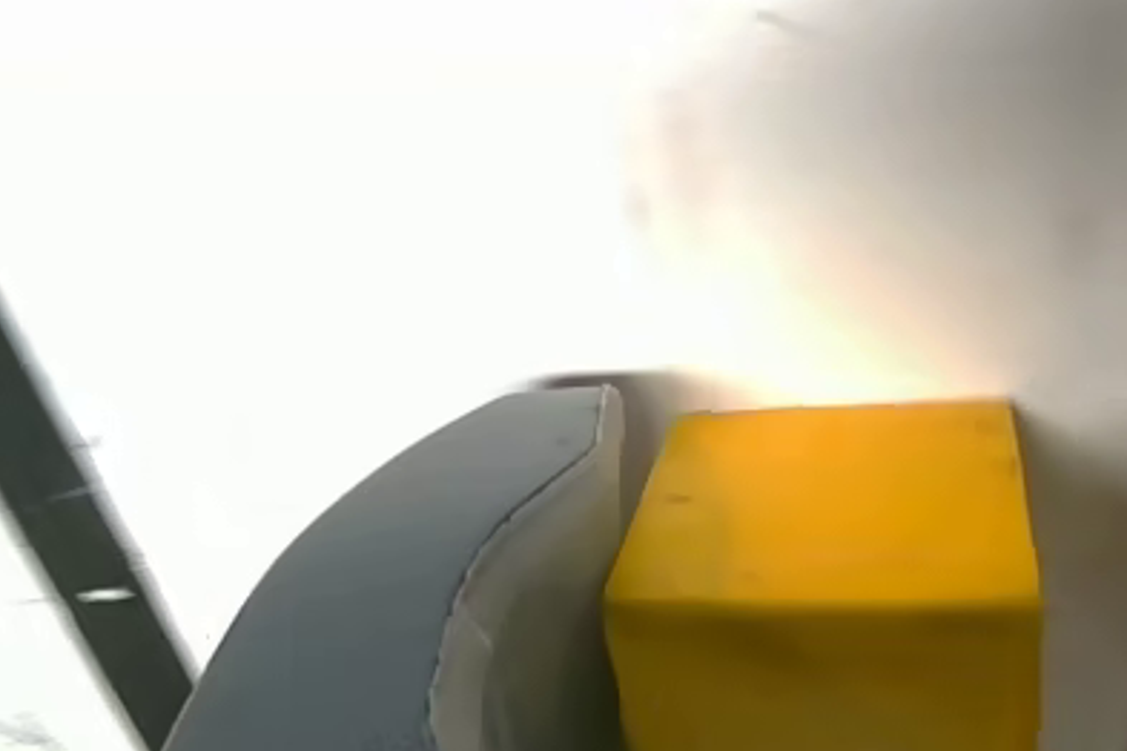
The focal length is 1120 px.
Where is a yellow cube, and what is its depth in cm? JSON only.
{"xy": [827, 574], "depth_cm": 10.7}
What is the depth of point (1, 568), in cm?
18.1
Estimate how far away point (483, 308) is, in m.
0.14
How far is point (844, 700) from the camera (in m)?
0.11
